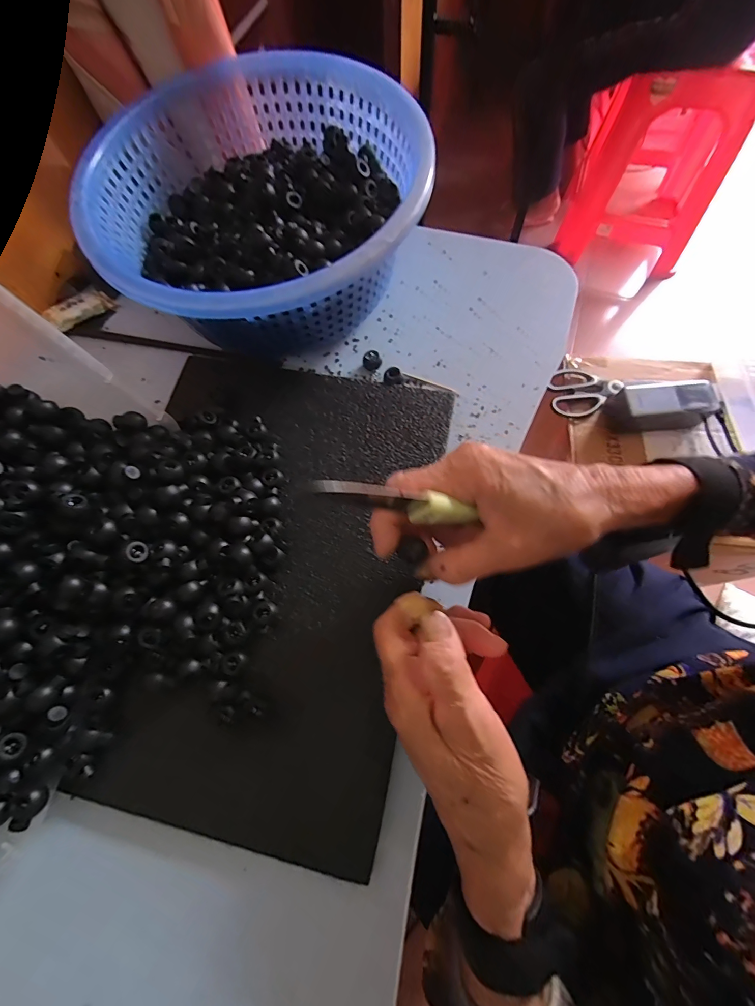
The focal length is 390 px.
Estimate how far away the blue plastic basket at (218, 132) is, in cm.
33.8
